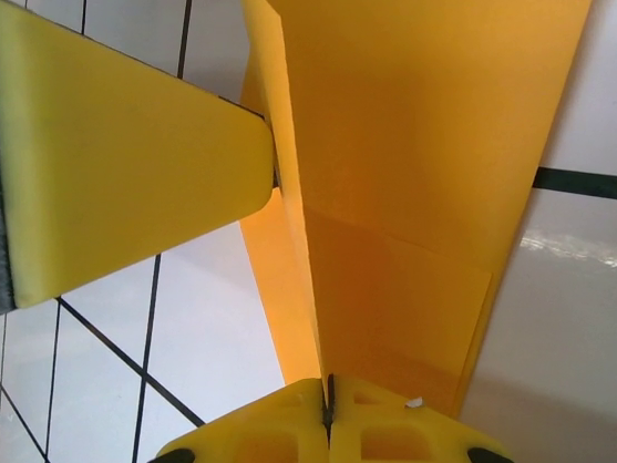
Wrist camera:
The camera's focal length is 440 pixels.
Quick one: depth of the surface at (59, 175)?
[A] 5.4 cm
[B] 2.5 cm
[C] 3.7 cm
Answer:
[A]
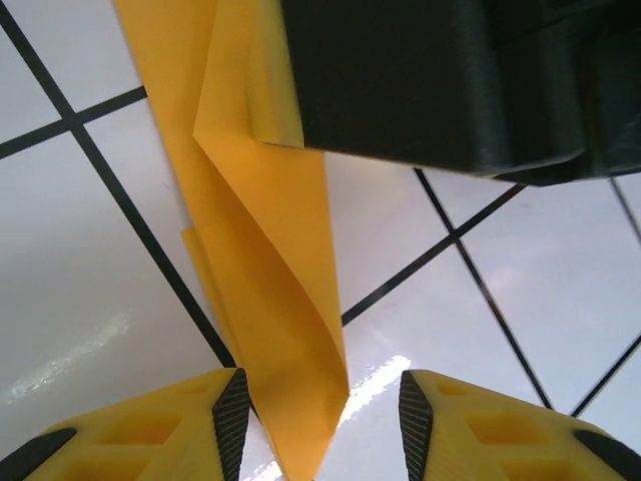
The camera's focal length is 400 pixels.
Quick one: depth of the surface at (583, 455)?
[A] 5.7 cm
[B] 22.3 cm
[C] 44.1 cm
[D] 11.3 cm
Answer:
[A]
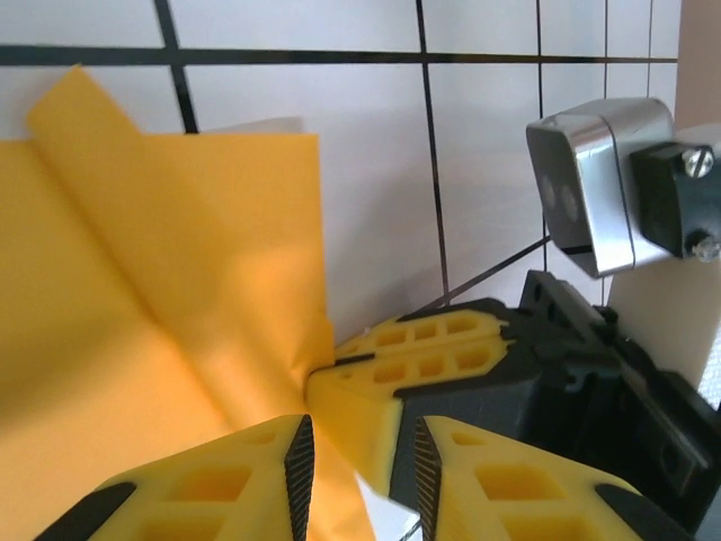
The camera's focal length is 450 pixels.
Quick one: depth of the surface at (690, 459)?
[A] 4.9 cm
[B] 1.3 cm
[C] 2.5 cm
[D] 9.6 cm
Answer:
[D]
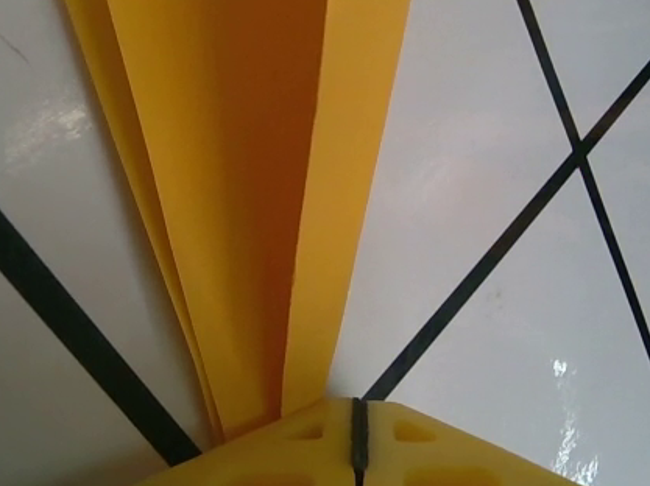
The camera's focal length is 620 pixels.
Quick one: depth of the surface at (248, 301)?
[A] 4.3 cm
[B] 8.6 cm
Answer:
[B]
